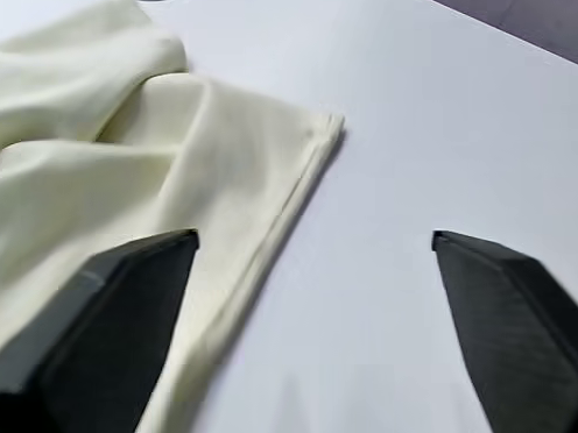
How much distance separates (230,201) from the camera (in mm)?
184

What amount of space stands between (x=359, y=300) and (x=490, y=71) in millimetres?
211

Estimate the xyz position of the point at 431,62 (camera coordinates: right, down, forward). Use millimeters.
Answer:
(107, -115, 256)

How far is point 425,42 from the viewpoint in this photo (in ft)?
0.881

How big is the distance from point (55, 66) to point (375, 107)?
0.644 ft

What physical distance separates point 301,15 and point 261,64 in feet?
0.227

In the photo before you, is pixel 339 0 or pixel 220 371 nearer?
pixel 220 371

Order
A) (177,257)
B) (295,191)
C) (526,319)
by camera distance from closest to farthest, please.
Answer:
(526,319) → (177,257) → (295,191)

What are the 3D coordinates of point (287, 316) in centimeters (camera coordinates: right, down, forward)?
(-0.1, 4.4, 15.7)

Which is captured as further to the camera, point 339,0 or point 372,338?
point 339,0

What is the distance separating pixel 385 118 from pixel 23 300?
0.681 feet

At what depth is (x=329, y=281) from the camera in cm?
16.6

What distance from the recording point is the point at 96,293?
6.4 centimetres

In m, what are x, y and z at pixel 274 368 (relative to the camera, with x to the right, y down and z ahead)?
(-0.006, 0.062, 0.146)

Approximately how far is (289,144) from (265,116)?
25 mm

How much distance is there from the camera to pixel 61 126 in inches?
7.83

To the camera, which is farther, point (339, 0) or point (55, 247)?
point (339, 0)

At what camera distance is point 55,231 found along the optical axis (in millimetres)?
171

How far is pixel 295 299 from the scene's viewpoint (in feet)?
0.528

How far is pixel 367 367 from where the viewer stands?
0.148m

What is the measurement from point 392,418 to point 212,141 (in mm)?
162

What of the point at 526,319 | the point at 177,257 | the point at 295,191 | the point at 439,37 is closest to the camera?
the point at 526,319

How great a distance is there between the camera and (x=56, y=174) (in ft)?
0.603
